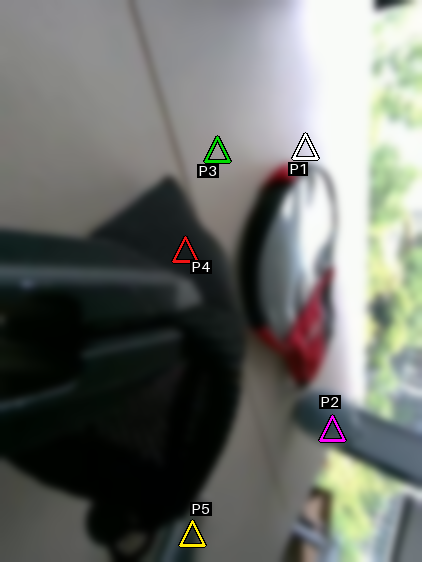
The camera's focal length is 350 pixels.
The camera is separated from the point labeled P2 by 0.42 m.
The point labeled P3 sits 0.22 m from the camera.
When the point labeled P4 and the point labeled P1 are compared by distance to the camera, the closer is the point labeled P4.
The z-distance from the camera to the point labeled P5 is 0.23 m.
